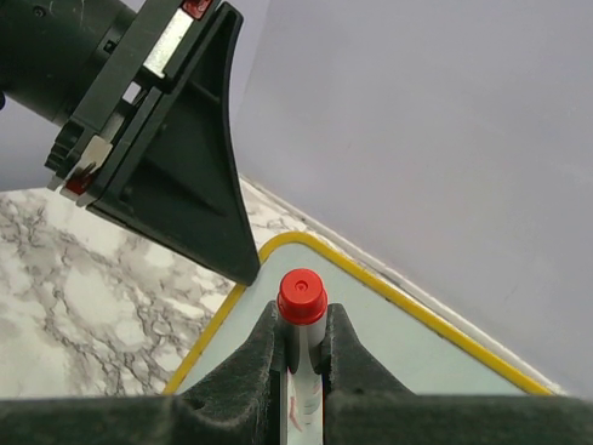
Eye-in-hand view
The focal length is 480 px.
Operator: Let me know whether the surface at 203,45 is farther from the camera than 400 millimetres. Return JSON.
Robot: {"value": false}
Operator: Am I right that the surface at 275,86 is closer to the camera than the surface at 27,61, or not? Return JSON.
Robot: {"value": false}
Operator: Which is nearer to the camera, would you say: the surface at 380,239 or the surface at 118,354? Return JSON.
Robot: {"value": "surface at 118,354"}
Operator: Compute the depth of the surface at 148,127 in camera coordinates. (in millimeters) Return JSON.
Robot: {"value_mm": 187}
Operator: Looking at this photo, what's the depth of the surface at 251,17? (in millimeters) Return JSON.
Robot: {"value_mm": 742}
